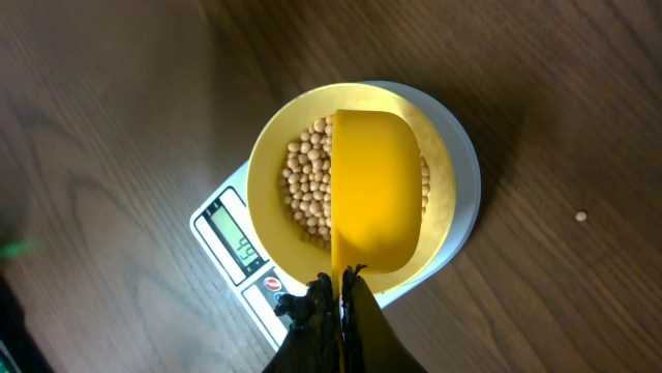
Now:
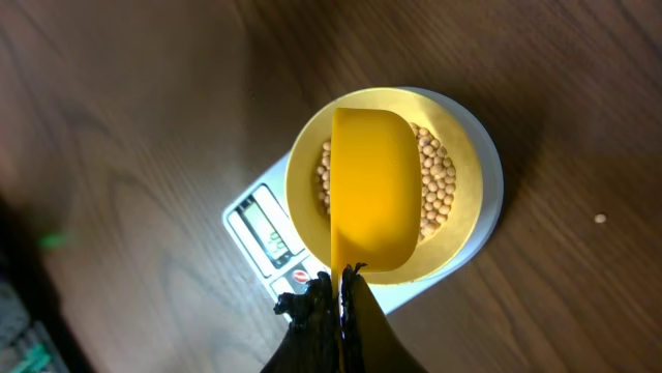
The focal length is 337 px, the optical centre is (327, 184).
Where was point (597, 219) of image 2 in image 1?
[578, 217]
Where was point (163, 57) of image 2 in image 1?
[122, 52]
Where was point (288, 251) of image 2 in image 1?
[258, 257]
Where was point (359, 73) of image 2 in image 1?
[329, 66]
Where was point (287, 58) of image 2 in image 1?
[253, 51]
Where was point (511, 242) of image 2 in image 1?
[490, 243]
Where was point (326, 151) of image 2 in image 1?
[292, 153]
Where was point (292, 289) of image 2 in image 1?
[263, 297]
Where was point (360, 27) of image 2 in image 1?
[329, 17]
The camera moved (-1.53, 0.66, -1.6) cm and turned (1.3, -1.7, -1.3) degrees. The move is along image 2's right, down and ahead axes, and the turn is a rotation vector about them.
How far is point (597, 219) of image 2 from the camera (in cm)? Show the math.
Same point in image 1: (578, 217)
Lens distortion: small
Corrected for the turn = (578, 217) rotated by (-1.3, 1.7, 1.3) degrees = (594, 232)
Shift in y = 232 - 219 = 13 px
Pixels from centre = 232 - 184 = 48 px
Depth = (focal length * move down - pixels from centre * move ahead) / shift = (337 * 0.66 - 48 * (-1.6)) / 13 = (222.42 - (-76.8)) / 13 = 299.22 / 13 = 23.0 cm
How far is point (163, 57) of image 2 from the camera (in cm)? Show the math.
Same point in image 1: (122, 52)
Lens distortion: small
Corrected for the turn = (122, 52) rotated by (-1.3, 1.7, 1.3) degrees = (140, 59)
Shift in x = 140 - 163 = -23 px
Pixels from centre = 140 - 327 = -187 px
Depth = (focal length * move right - pixels from centre * move ahead) / shift = (337 * (-1.53) - (-187) * (-1.6)) / (-23) = (-515.61 - 299.2) / (-23) = -814.81 / (-23) = 35.4 cm
